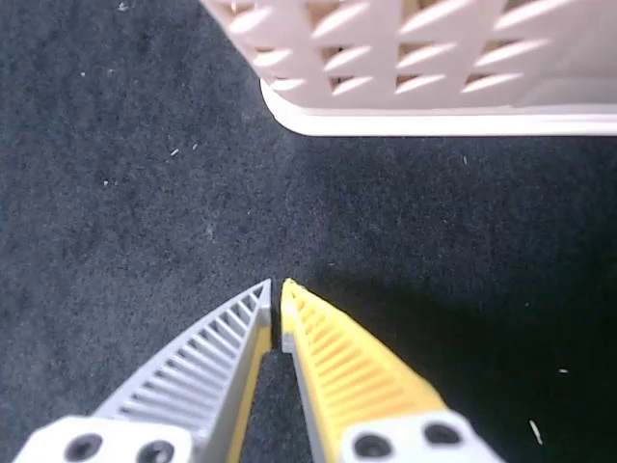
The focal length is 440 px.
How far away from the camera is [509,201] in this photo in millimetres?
127

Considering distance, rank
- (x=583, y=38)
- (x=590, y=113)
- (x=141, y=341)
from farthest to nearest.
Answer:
(x=141, y=341), (x=590, y=113), (x=583, y=38)

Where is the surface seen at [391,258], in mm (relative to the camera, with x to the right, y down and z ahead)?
(28, 10, 132)

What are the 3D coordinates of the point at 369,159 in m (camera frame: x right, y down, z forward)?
(0.022, -0.020, 0.135)

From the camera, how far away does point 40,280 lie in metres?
0.154

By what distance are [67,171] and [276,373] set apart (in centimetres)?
10.0

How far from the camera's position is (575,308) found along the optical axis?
0.401 ft

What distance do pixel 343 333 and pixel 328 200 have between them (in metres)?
0.049

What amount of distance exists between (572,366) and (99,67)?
0.580 ft

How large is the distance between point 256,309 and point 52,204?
92 millimetres

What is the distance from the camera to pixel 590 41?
78 millimetres

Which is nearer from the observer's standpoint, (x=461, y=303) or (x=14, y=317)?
(x=461, y=303)

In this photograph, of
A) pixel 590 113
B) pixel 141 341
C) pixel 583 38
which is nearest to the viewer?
pixel 583 38

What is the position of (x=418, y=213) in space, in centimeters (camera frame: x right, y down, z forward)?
(3.6, -0.4, 13.2)

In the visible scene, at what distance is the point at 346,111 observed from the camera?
0.131m

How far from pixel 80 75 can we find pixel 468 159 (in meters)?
0.134

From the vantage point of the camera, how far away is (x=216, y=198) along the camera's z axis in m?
0.144

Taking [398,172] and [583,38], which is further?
[398,172]

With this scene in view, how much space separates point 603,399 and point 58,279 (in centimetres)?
17.2

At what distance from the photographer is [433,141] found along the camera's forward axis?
0.132 m

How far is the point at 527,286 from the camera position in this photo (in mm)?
125

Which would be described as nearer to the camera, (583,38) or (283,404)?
(583,38)

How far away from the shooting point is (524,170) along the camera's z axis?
0.127 m
